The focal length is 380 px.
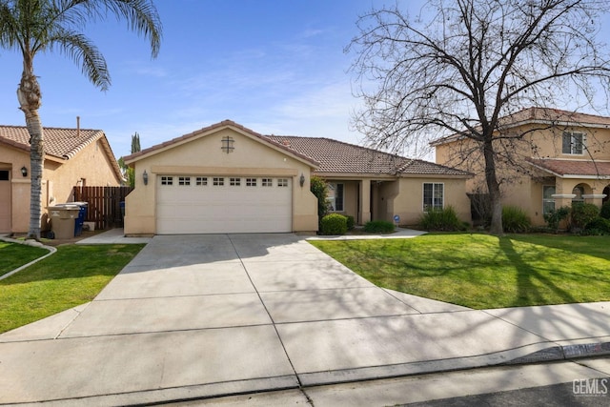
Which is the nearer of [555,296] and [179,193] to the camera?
[555,296]

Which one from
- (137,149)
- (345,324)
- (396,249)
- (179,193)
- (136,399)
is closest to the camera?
(136,399)

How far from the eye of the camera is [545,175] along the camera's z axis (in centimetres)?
1967

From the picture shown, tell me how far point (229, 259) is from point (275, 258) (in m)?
1.23

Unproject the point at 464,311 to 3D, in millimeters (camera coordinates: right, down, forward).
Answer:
(2579, 1740, 6199)

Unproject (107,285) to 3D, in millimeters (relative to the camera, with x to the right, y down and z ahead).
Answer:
(-3767, 1561, 7309)

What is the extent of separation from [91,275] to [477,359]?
7.38 m

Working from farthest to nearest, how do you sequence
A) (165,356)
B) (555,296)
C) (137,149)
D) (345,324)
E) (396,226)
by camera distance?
(137,149), (396,226), (555,296), (345,324), (165,356)

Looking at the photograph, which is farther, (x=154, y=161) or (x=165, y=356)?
(x=154, y=161)

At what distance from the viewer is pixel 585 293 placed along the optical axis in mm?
7379

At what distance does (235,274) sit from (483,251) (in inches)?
313

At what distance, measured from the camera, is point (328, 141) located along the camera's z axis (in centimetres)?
2444

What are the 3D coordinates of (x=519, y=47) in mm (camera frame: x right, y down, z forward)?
(8064, -5865, 14398)

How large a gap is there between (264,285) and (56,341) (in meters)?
3.62

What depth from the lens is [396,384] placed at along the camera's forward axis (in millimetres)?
4012

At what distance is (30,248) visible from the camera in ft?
37.4

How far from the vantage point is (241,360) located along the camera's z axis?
432 centimetres

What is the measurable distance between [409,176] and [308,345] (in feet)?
53.0

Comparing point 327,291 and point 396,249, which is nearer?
point 327,291

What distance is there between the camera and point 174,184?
14.5 meters

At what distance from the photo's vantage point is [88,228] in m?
16.8

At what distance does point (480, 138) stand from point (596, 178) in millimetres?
8532

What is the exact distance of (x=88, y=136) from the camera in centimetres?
2020
